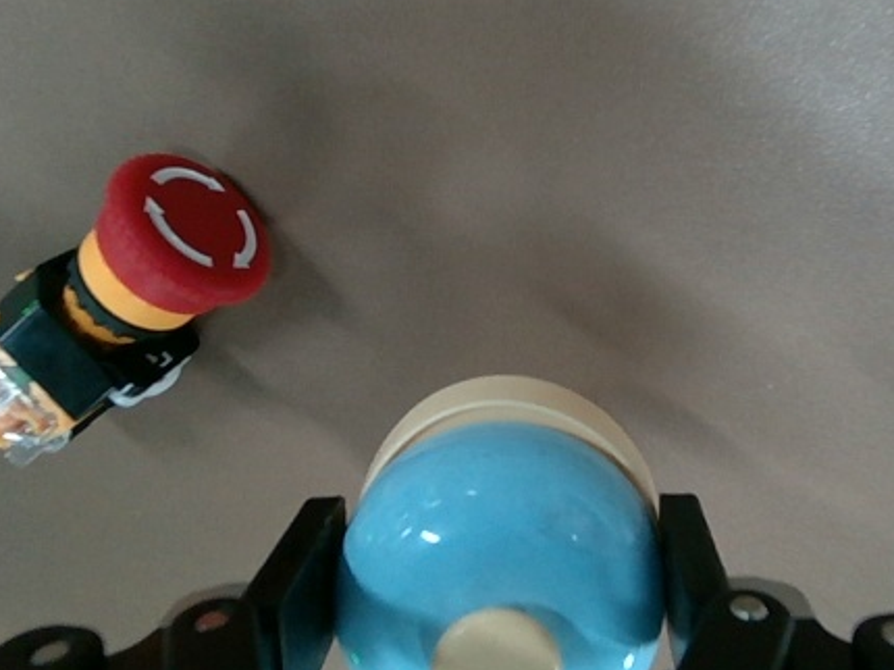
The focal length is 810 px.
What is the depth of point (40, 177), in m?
0.20
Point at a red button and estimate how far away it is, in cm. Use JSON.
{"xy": [181, 234], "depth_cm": 16.7}
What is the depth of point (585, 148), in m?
0.18
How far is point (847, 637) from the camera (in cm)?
20.7
